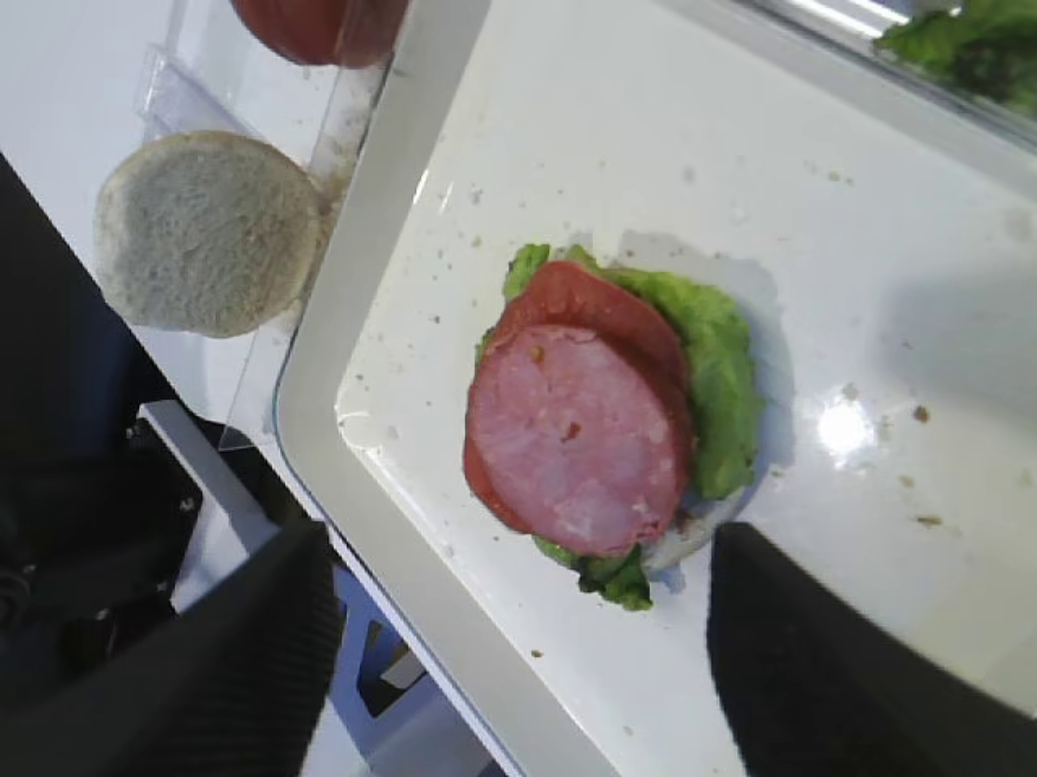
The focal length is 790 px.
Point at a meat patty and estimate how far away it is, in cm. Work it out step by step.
Position in the image: (577, 444)
Edge pixels: (469, 397), (685, 480)
Span in pixels = √((685 − 469)² + (480 − 397)²) = 231 px
Actual span ≈ 6.4 cm
Distance from the camera = focal length × actual span ÷ span in pixels = 790 × 6.4 ÷ 231 = 21.9 cm
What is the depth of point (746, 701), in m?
0.103
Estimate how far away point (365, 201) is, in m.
0.291
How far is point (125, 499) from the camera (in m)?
0.473
